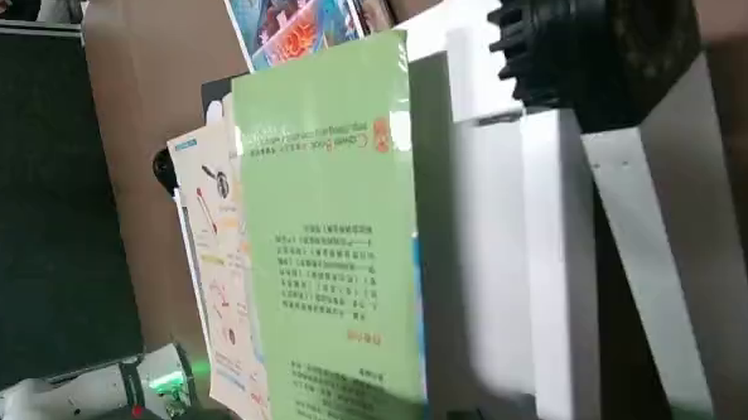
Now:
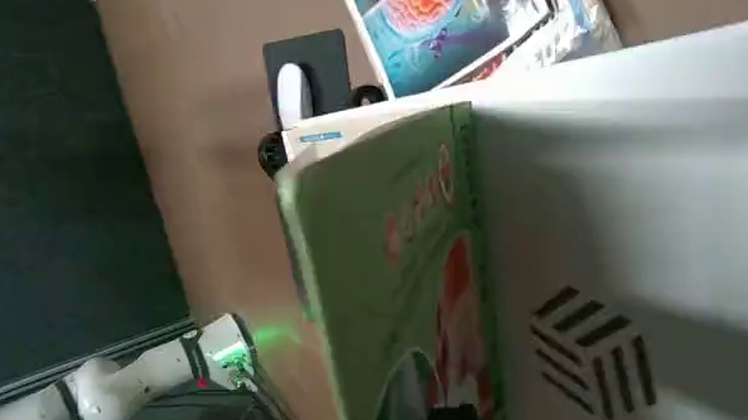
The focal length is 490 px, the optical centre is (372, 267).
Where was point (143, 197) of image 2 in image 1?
[109, 229]
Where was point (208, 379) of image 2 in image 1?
[143, 407]
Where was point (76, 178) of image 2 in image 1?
[45, 205]
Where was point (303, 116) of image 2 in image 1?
hidden
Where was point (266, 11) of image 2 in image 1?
[204, 57]
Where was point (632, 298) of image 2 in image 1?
hidden
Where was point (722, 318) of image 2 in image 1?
hidden
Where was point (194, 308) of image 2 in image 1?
[147, 339]
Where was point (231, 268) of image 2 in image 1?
[176, 296]
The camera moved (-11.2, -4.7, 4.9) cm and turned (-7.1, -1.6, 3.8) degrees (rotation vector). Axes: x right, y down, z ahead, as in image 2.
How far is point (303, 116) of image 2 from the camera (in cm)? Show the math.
Same point in image 1: hidden, so can't triangulate
Depth by eye ~ 58.5 cm
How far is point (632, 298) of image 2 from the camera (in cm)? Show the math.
Same point in image 1: hidden, so can't triangulate
Depth by eye ~ 19.6 cm
